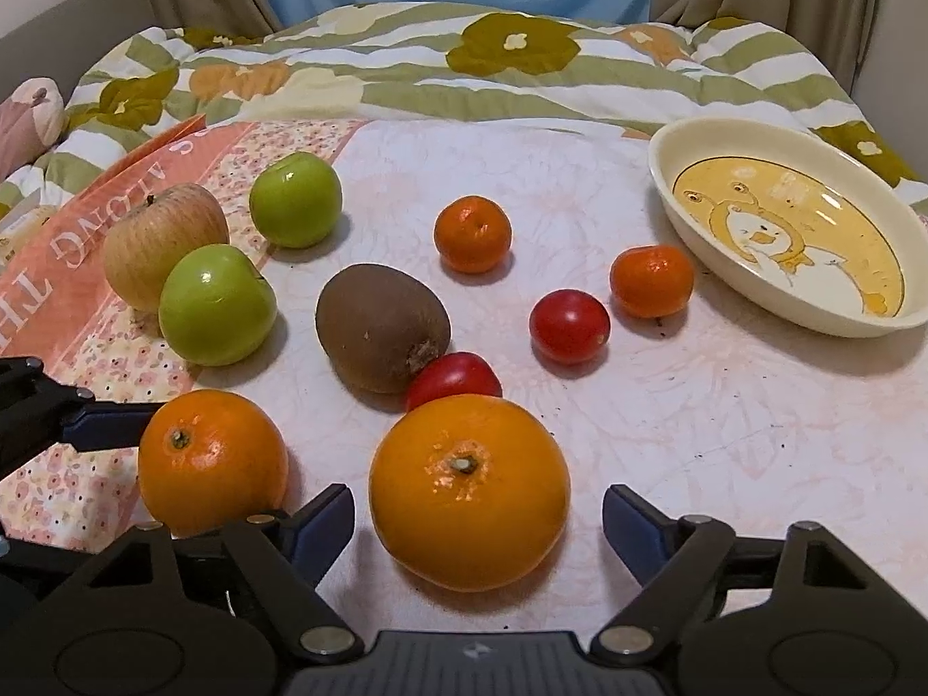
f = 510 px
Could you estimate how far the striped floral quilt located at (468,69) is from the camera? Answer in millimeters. 809 mm
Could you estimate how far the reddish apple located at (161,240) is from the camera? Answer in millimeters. 205 mm
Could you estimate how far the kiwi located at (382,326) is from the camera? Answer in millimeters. 189 mm
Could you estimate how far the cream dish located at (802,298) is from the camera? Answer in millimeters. 185 mm
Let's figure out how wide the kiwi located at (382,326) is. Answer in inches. 1.9 in
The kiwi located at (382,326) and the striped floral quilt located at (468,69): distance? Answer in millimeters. 822 mm
